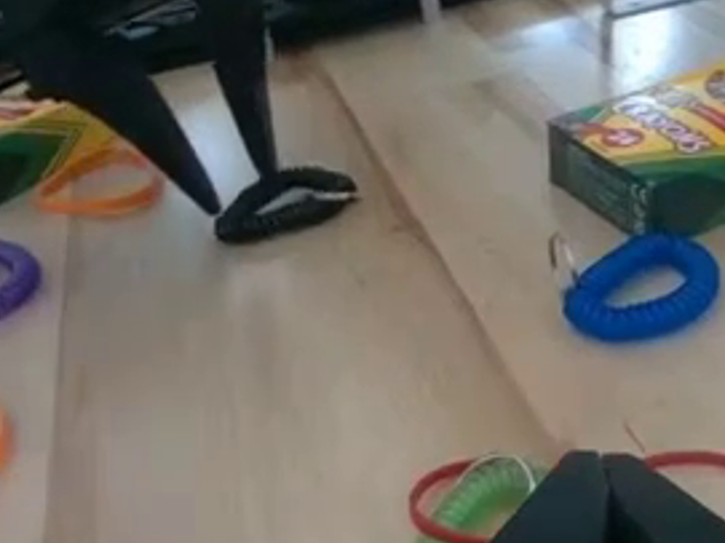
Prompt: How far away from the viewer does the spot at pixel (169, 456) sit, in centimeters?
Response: Maybe 26.8 cm.

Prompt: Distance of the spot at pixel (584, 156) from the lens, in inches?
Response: It's 12.8 in away.

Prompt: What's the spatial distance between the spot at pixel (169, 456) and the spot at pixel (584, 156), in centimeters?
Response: Straight line: 18.1 cm.

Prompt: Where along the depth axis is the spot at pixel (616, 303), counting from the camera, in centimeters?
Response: I'd estimate 28.0 cm.

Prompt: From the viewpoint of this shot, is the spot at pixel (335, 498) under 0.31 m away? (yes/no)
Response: yes

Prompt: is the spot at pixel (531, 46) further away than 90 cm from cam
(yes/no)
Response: no

